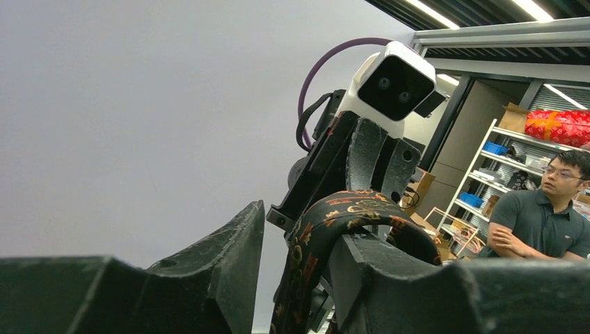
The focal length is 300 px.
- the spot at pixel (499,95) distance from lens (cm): 426
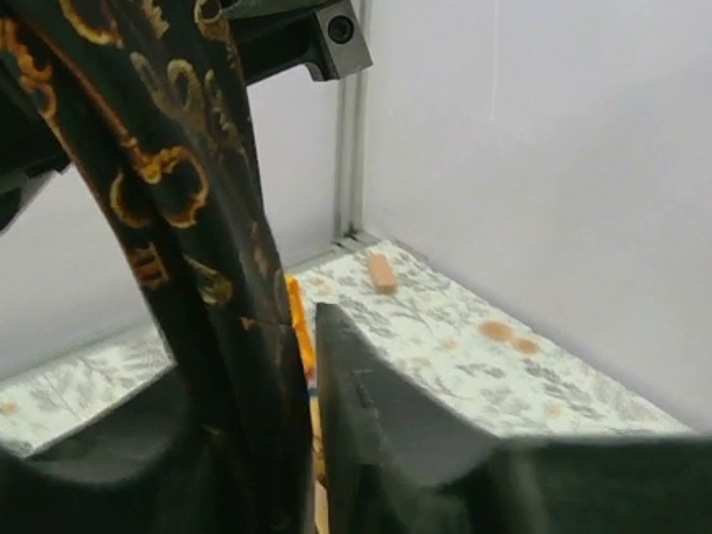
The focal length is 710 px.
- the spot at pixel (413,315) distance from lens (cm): 89
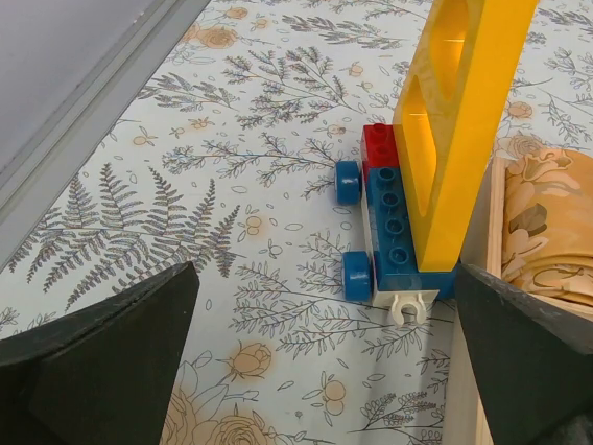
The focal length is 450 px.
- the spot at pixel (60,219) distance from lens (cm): 28
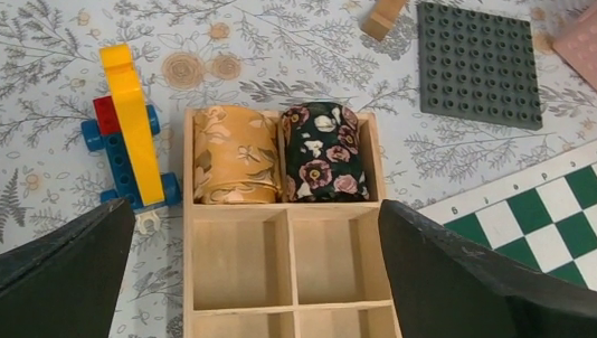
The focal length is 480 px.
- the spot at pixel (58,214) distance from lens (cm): 38
